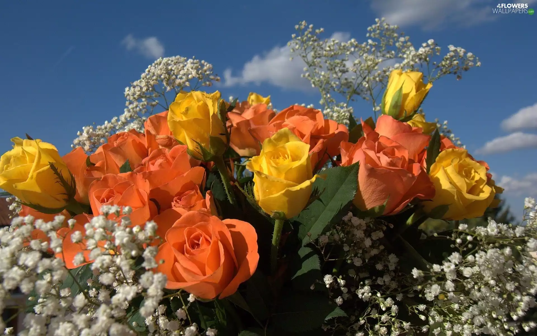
How wide does the hand have to open to take the yellow rose located at [283, 174]? Don't use digits.
forty-five millimetres
To grasp the orange rose located at [208, 254], what opening width is needed? Don't use digits.
sixty-three millimetres
Tell me how far it is between the orange rose located at [208, 254] and the yellow rose located at [283, 174]. Don't use digits.
sixty-seven millimetres
